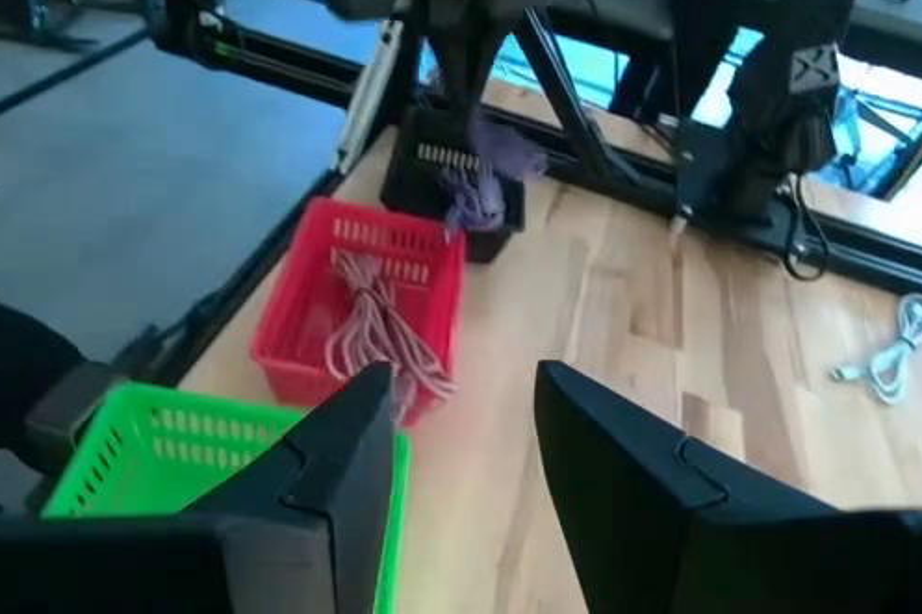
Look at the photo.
Operator: If this photo were rotated 180 degrees, would the red basket at pixel (312, 301) end up right of centre?
Robot: yes
Operator: Would the part of the red basket at pixel (312, 301) survive a crop that discards the left half of the image?
Robot: no
